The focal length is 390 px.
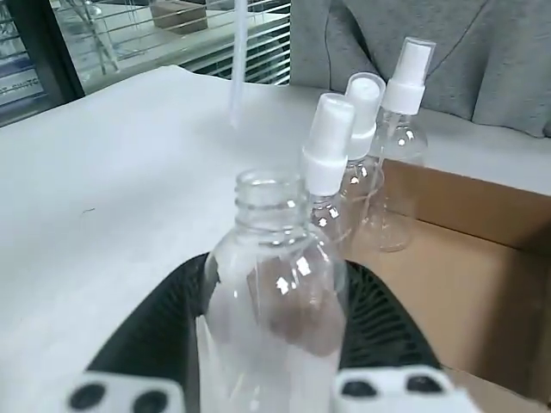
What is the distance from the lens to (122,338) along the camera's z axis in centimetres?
9.1

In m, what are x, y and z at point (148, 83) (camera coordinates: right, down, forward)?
(-0.212, -0.194, 0.614)

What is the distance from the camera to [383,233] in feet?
1.038

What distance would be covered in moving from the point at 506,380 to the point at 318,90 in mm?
432

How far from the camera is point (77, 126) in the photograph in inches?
20.05

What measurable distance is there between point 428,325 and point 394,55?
12.02 inches

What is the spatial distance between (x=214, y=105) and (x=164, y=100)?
80 mm

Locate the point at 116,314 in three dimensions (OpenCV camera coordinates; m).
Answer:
(-0.116, 0.075, 0.272)

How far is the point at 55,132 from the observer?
19.75 inches

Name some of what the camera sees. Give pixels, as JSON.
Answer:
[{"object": "open bottle", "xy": [273, 301]}]

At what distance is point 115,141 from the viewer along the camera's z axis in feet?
1.545

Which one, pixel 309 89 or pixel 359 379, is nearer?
pixel 359 379

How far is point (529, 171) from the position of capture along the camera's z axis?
0.387m

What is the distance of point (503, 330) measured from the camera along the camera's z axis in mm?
257

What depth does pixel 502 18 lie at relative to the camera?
0.330m

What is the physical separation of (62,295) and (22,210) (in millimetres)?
135

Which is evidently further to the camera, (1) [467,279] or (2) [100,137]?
(2) [100,137]

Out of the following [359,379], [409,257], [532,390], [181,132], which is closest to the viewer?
[359,379]
